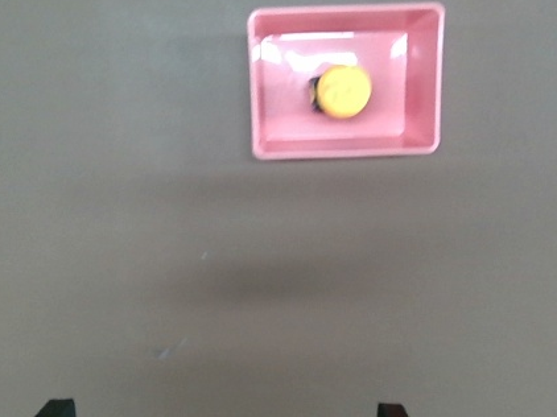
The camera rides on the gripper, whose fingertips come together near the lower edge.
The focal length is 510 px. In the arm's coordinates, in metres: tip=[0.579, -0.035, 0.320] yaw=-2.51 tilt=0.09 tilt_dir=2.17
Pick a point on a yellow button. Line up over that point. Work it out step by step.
Yellow button: pixel (342, 90)
Where the gripper would land: (250, 222)
Offset right in the image ≈ 0.071 m
Offset up in the image ≈ 0.114 m
Image right, in the arm's axes = (cos(yaw), sin(yaw)) = (cos(-2.51), sin(-2.51)) = (-0.807, -0.590)
Image up, in the arm's axes = (-sin(yaw), cos(yaw)) = (0.590, -0.807)
Move = offset right · image right + offset up · image up = 0.071 · (-0.807, -0.590) + 0.114 · (0.590, -0.807) = (0.010, -0.134) m
Target = tip + move = (0.579, -0.035) + (0.010, -0.134) = (0.589, -0.169) m
Distance to move = √(0.010² + (-0.134)²) = 0.134 m
Already lined up (within 0.02 m)? 0.134 ≥ 0.02, so no
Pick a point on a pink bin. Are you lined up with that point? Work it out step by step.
Pink bin: pixel (395, 40)
Where the gripper would land: (250, 222)
Offset right in the image ≈ 0.130 m
Offset up in the image ≈ 0.161 m
Image right, in the arm's axes = (cos(yaw), sin(yaw)) = (cos(-2.51), sin(-2.51)) = (-0.807, -0.590)
Image up, in the arm's axes = (-sin(yaw), cos(yaw)) = (0.590, -0.807)
Move = offset right · image right + offset up · image up = 0.130 · (-0.807, -0.590) + 0.161 · (0.590, -0.807) = (-0.010, -0.207) m
Target = tip + move = (0.579, -0.035) + (-0.010, -0.207) = (0.569, -0.242) m
Distance to move = √((-0.010)² + (-0.207)²) = 0.207 m
Lined up (within 0.02 m)? 0.207 ≥ 0.02, so no
